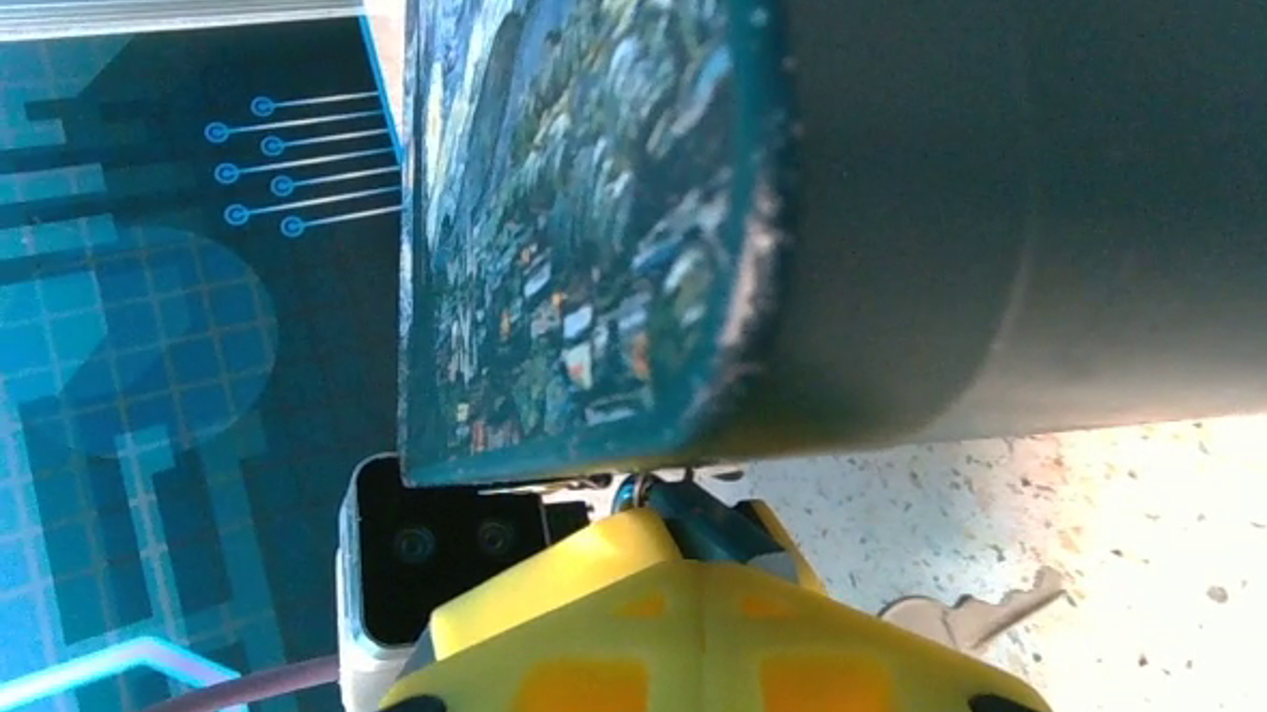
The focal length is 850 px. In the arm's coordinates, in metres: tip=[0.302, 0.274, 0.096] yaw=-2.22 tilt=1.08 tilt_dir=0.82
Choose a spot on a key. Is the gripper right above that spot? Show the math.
Key: at (979, 616)
Spot straight below the gripper: (1185, 415)
Offset right in the image ≈ -0.033 m
Offset up in the image ≈ -0.065 m
Image right, in the arm's axes = (cos(yaw), sin(yaw)) = (cos(-2.22), sin(-2.22)) = (-0.605, -0.797)
Image up, in the arm's axes = (-sin(yaw), cos(yaw)) = (0.797, -0.605)
Move = offset right × image right + offset up × image up = -0.033 × (-0.605, -0.797) + (-0.065) × (0.797, -0.605) = (-0.032, 0.066) m
Goal = tip + move = (0.302, 0.274) + (-0.032, 0.066) = (0.270, 0.340) m
Distance to move = √((-0.032)² + 0.066²) = 0.073 m
Lined up (within 0.02 m)? 0.073 ≥ 0.02, so no
